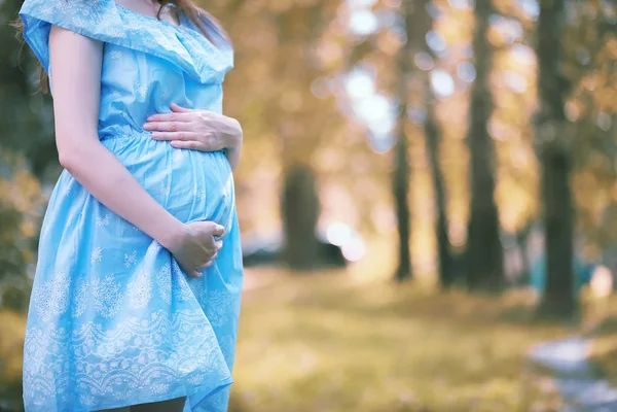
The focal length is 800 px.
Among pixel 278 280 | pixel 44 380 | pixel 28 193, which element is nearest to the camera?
pixel 44 380

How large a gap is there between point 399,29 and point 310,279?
7.20 metres

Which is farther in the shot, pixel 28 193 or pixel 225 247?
pixel 28 193

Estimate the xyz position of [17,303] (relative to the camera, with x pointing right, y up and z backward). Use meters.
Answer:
(-1.73, -0.58, -4.75)

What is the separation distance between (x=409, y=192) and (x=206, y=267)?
1346 cm

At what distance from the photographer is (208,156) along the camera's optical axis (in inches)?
82.4

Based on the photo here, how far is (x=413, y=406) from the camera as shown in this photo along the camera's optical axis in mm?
5352

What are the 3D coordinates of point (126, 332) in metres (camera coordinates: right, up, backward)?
(-0.41, -0.29, -1.82)

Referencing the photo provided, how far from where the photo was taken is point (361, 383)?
6.34 metres

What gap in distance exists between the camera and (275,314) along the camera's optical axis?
11.5 m

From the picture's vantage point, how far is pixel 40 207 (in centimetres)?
515

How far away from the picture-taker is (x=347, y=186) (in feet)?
69.8

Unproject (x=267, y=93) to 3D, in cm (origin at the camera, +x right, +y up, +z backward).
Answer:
(-59, 164, -1165)

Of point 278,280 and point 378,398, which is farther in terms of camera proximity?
point 278,280

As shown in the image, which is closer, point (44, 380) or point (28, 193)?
point (44, 380)

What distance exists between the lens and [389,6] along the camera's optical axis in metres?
11.2

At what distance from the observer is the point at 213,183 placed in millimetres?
2043

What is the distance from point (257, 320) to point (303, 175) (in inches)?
407

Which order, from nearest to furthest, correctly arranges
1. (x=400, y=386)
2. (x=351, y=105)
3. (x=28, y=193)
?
(x=28, y=193), (x=400, y=386), (x=351, y=105)

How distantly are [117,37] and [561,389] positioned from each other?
15.3ft

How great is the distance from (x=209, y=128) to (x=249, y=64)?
8269 millimetres

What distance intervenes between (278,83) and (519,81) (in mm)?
4459

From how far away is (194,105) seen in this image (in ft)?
7.00
